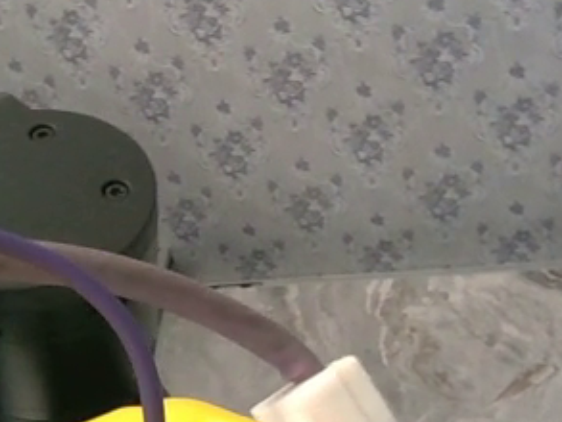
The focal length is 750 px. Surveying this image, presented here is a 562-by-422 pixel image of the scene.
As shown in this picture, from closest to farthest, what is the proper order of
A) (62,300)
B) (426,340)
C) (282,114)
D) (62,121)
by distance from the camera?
(62,300)
(62,121)
(426,340)
(282,114)

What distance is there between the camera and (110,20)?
591 millimetres

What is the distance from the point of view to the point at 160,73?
0.617m

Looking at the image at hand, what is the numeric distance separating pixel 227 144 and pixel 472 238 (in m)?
0.233

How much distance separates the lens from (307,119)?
0.639m

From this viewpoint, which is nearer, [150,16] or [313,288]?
[150,16]

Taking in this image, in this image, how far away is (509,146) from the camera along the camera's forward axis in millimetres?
649

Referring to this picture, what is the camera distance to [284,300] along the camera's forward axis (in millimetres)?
639

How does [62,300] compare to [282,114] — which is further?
[282,114]

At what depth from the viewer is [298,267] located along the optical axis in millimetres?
728

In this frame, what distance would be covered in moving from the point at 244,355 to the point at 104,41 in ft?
0.912

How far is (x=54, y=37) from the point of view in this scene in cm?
60.0

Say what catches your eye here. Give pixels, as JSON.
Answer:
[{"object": "dark cable", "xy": [144, 376]}]

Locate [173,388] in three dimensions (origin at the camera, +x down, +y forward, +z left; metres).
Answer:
(0.134, 0.572, 0.082)

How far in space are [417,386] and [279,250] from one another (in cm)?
21.2

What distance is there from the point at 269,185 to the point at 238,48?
13.2cm

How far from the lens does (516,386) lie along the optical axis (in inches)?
21.18

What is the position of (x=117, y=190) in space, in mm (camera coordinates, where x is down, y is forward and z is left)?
(-5, 168, 37)
